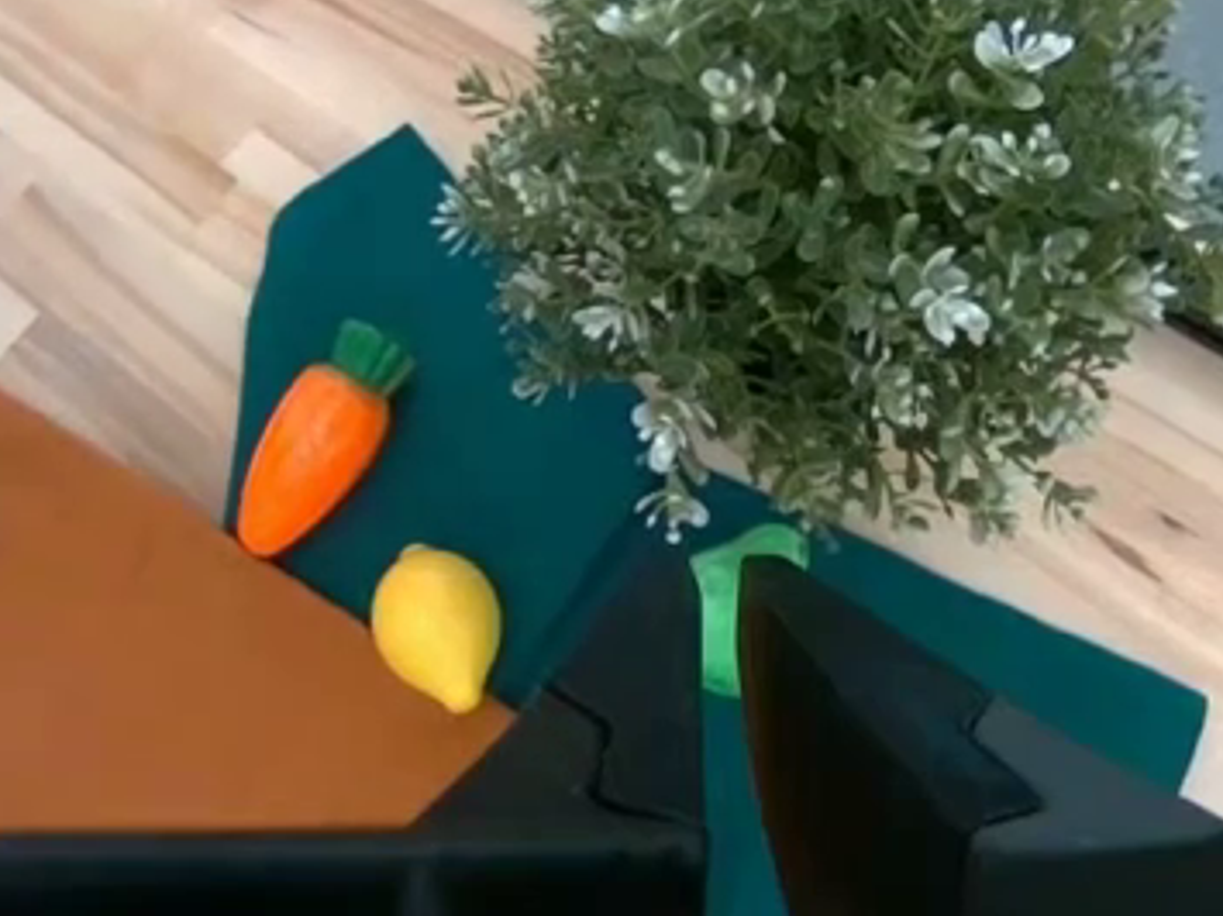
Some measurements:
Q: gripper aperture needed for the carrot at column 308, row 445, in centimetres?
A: 4.1 cm
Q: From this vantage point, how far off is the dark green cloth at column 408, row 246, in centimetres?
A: 44.9 cm
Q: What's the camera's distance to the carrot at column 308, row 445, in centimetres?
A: 39.9 cm
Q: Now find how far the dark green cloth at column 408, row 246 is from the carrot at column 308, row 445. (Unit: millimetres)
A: 97 mm
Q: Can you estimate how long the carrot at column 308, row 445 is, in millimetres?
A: 92 mm
